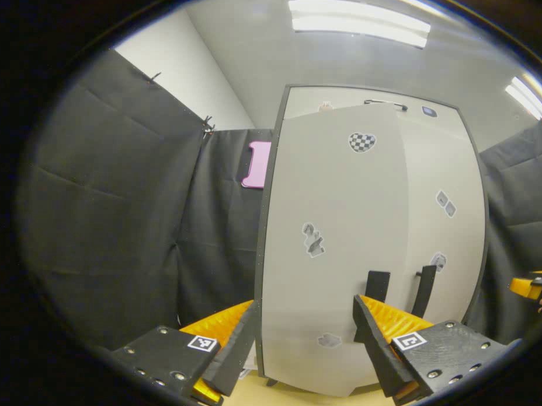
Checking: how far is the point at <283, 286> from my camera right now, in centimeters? Depth: 31.2cm.
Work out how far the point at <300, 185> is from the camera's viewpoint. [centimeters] Approximately 34.2cm.
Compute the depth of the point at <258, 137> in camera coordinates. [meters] It's roughly 1.050m from the lens.
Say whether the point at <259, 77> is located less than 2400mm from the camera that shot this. yes
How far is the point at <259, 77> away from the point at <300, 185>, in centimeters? Around 193.6cm, point to point.
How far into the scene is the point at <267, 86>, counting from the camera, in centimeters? Looks like 171.3cm.
